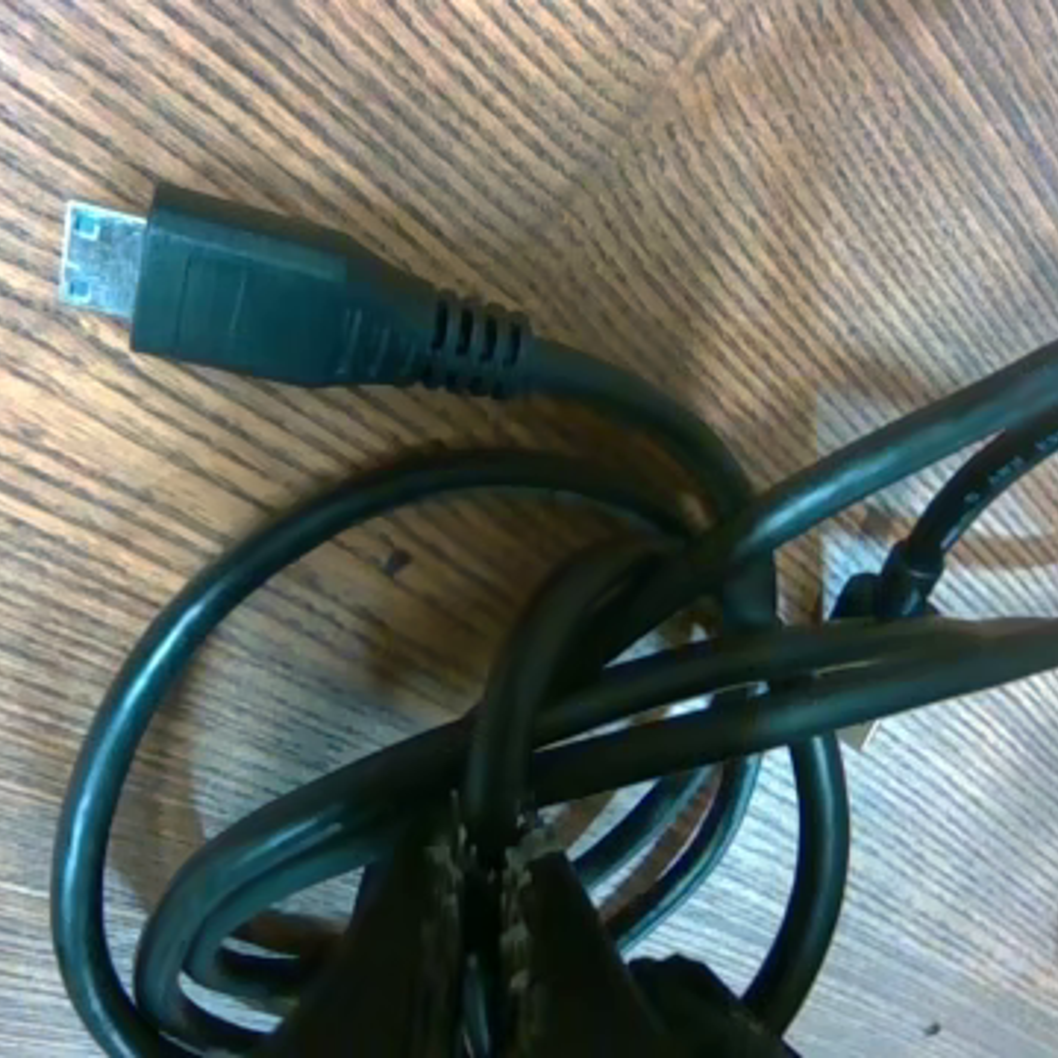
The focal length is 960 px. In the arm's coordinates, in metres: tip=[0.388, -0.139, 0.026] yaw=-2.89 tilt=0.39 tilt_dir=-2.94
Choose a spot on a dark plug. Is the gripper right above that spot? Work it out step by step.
Dark plug: pixel (257, 292)
Going straight down, the gripper lands at: (433, 779)
Offset right in the picture ≈ -0.012 m
Offset up in the picture ≈ 0.051 m
Picture right, in the arm's axes = (cos(yaw), sin(yaw)) = (cos(-2.89), sin(-2.89)) = (-0.969, -0.249)
Picture up, in the arm's axes = (-sin(yaw), cos(yaw)) = (0.249, -0.969)
Move = offset right * picture right + offset up * picture up = -0.012 * (-0.969, -0.249) + 0.051 * (0.249, -0.969) = (0.024, -0.046) m
Goal = tip + move = (0.388, -0.139) + (0.024, -0.046) = (0.412, -0.185) m
Distance to move = sqrt(0.024^2 + (-0.046)^2) = 0.052 m
Lined up (within 0.02 m)? 0.052 >= 0.02, so no
